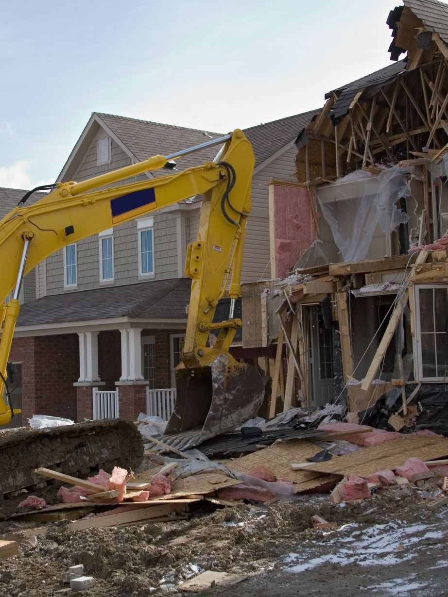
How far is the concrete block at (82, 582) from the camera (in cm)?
736.3
